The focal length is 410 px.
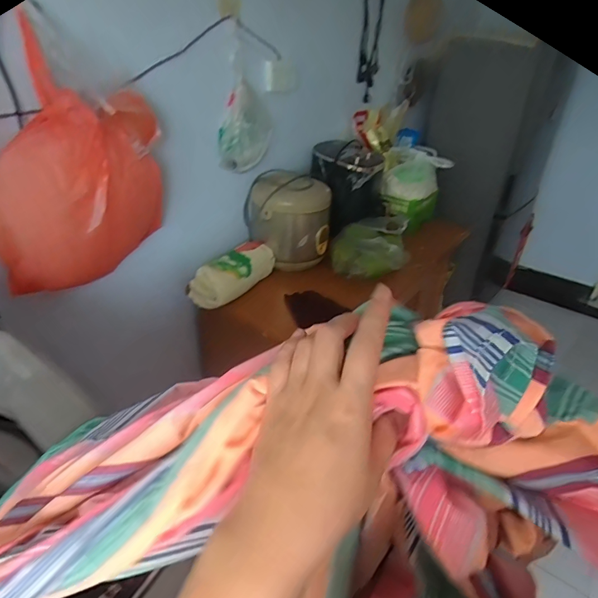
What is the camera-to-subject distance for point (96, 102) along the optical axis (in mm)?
812

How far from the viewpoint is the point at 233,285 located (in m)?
1.210

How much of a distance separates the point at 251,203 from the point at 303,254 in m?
0.247

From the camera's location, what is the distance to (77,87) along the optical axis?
799 millimetres

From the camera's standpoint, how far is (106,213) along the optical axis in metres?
0.878

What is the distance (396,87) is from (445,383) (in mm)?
2212

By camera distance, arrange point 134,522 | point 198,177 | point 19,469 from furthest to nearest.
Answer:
point 198,177
point 19,469
point 134,522

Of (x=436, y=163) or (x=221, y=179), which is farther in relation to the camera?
(x=436, y=163)

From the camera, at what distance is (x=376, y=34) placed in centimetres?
177.7

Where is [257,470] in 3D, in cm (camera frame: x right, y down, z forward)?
(-2.2, 9.3, 22.0)

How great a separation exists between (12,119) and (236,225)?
0.711 metres

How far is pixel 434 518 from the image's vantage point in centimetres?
27.1

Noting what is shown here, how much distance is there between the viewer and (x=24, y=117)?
2.590ft

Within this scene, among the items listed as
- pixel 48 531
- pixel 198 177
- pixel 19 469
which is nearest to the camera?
pixel 48 531

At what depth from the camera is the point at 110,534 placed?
28.6 centimetres

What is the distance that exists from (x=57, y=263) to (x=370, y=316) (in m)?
0.828

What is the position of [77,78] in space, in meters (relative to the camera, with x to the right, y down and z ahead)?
(-0.433, -0.430, 0.792)

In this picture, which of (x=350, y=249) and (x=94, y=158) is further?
(x=350, y=249)

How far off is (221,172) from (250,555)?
122.4 cm

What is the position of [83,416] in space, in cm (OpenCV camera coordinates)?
(-29.5, 16.2, 55.6)

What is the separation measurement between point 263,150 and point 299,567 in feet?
4.383

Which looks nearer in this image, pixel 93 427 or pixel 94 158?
pixel 93 427

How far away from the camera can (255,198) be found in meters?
1.331
